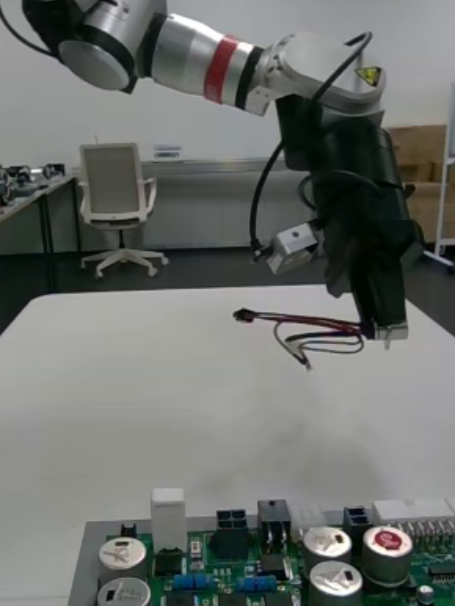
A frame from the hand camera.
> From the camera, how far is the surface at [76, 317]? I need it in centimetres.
109.7 cm
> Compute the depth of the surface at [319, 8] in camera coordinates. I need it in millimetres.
4934 mm
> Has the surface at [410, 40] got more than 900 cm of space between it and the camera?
no
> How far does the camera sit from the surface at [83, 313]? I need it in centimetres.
111.9 cm
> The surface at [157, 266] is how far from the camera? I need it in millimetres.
4812 mm
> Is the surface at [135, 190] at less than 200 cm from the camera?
no
